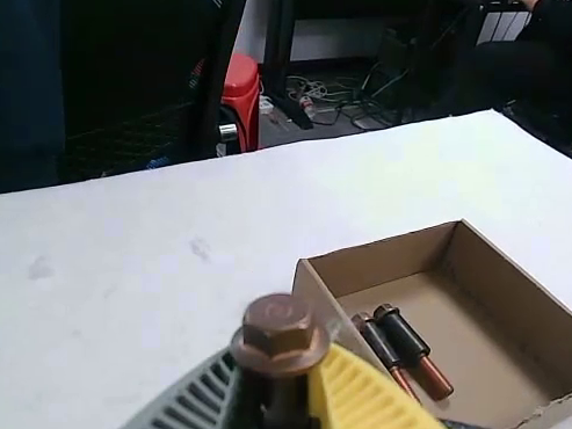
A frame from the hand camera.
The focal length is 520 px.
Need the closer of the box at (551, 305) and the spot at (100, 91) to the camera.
The box at (551, 305)
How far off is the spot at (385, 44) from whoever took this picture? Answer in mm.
~2630 millimetres
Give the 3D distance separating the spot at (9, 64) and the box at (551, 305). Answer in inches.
~19.1 inches
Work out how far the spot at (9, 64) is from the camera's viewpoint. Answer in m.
~0.482 metres
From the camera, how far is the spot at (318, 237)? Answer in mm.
~442 millimetres
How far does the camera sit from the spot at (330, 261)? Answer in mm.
~353 millimetres
